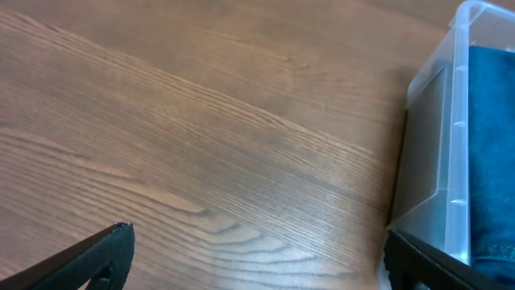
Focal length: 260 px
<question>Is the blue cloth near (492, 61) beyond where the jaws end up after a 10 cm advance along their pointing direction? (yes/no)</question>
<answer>Yes</answer>
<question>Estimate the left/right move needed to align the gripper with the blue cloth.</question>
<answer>Right: 27.8 cm</answer>
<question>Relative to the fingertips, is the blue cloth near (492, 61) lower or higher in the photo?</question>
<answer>Higher</answer>
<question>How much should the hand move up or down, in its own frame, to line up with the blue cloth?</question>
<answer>Up: 2.7 cm</answer>
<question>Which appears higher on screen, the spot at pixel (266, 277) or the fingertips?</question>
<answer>The fingertips</answer>
